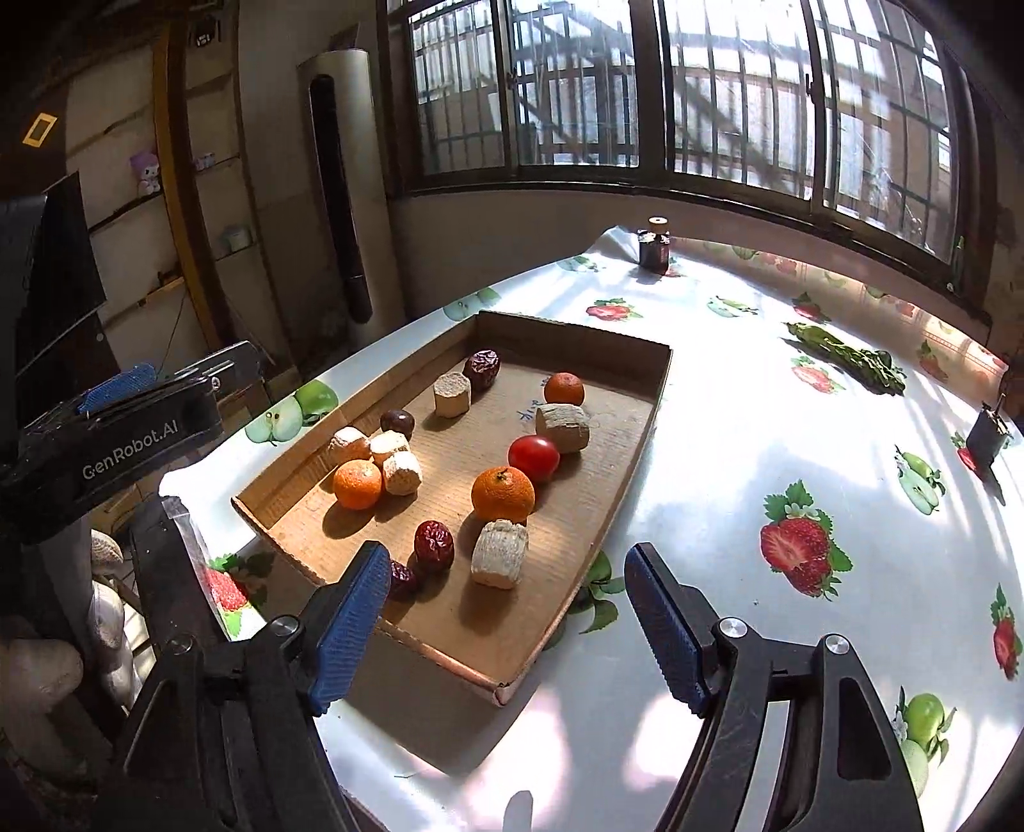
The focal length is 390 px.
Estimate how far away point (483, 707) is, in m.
0.143
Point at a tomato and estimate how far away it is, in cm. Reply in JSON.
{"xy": [533, 456], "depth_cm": 22.6}
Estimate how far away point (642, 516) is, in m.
0.219
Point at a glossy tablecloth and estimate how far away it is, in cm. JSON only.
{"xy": [736, 448], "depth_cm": 25.4}
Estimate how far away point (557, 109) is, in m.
1.130
